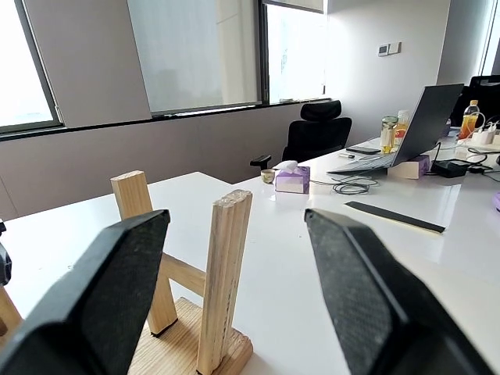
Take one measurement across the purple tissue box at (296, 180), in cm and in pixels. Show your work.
Real size ≈ 10.9 cm
Edges: (276, 180), (309, 180)
Size in the image = 309 - 276 = 33 px
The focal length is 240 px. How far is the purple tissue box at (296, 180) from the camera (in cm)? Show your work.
Depth = focal length · real size / size in the image = 240 · 10.9 / 33 = 79.3 cm
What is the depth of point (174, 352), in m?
0.288
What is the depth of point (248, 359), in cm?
29.4
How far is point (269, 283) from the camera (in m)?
0.411
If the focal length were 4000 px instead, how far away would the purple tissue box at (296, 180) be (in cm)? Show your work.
Depth = focal length · real size / size in the image = 4000 · 10.9 / 33 = 1321.2 cm
